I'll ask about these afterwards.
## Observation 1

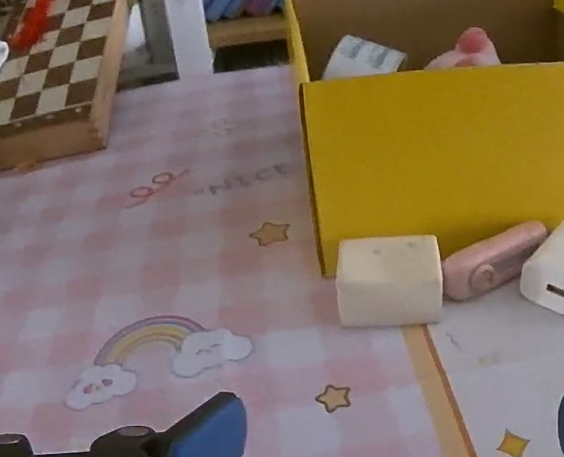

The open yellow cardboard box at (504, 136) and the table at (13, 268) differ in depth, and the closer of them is the open yellow cardboard box.
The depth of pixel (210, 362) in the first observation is 0.29 m.
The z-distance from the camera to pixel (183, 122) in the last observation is 0.55 m.
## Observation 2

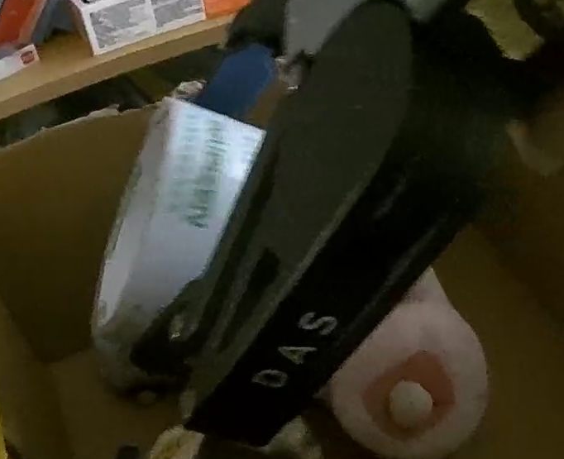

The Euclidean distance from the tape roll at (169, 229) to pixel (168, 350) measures 0.03 m.
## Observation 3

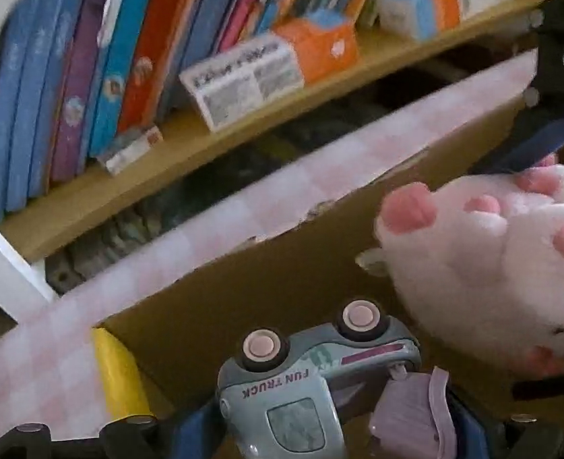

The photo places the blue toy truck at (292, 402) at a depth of 0.12 m.
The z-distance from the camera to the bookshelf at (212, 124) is 0.40 m.
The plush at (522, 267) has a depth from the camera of 0.14 m.
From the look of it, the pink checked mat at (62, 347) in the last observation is 0.35 m from the camera.
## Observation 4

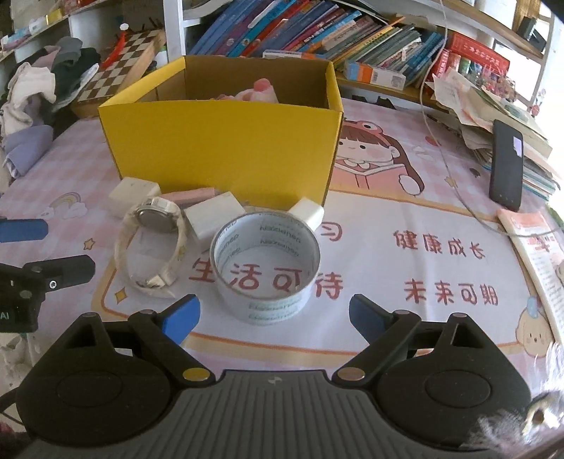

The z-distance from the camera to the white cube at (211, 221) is 0.23 m.
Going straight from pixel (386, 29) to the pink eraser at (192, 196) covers 0.59 m.
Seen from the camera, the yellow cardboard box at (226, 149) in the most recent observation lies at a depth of 0.23 m.
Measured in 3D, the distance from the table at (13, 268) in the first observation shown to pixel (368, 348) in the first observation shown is 0.26 m.
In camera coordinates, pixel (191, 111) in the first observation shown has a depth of 0.57 m.
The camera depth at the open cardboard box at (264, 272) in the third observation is 0.20 m.
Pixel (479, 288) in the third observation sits 0.15 m from the camera.
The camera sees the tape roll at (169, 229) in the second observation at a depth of 0.16 m.
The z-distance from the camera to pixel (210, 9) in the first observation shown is 0.70 m.
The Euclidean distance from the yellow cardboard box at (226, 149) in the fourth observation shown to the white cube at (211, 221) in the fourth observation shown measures 0.07 m.
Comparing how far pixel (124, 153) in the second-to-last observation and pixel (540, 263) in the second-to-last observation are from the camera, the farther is pixel (124, 153) in the second-to-last observation.
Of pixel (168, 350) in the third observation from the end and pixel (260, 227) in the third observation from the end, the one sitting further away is pixel (168, 350) in the third observation from the end.
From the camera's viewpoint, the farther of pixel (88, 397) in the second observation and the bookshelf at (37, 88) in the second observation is the bookshelf at (37, 88) in the second observation.
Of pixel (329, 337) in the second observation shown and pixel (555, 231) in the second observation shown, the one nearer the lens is pixel (329, 337) in the second observation shown.
